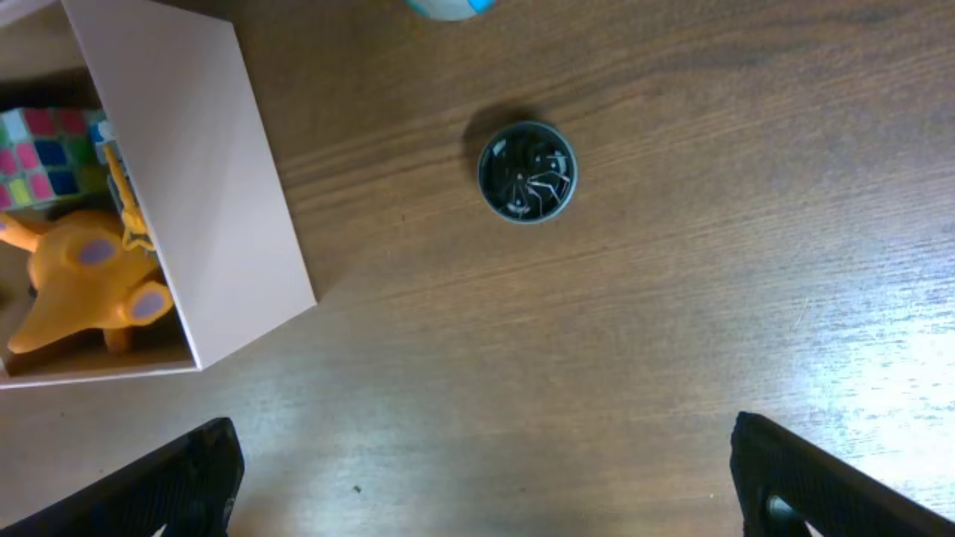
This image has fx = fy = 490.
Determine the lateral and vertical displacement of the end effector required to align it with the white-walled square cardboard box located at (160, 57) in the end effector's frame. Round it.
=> Left: 16 cm, up: 7 cm.
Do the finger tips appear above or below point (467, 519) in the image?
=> Above.
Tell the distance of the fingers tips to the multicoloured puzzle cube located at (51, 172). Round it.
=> About 36 cm.
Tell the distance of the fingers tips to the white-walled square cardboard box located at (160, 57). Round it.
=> About 26 cm.
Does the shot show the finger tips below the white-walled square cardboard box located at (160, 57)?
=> Yes.
